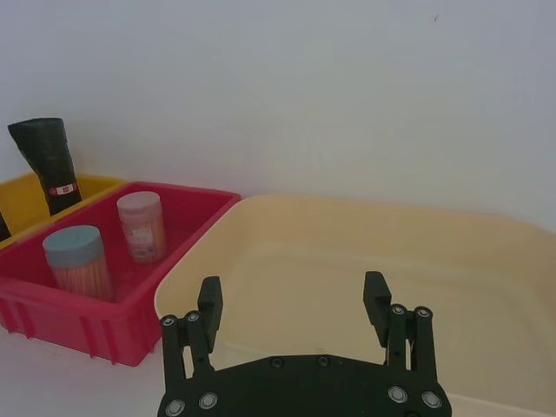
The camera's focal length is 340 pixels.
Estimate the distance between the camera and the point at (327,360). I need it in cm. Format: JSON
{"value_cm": 11.3}
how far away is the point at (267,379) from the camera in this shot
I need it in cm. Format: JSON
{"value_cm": 10.7}
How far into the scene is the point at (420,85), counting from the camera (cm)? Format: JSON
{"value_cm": 35.7}
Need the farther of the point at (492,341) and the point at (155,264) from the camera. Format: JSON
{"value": "point at (155,264)"}
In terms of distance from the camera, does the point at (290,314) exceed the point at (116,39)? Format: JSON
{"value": false}
